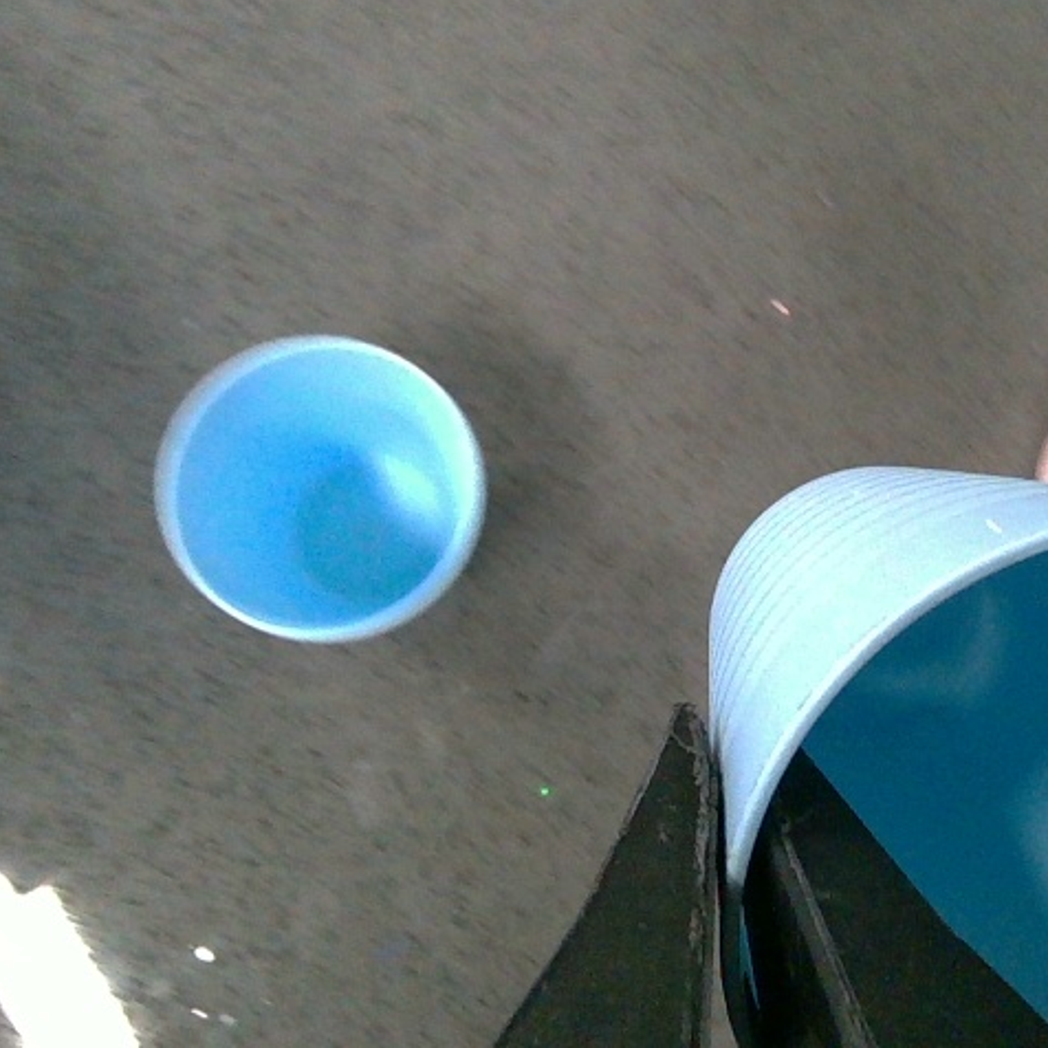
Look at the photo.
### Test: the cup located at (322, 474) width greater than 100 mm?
nope

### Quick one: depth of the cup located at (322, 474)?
The cup located at (322, 474) sits about 11.5 in away.

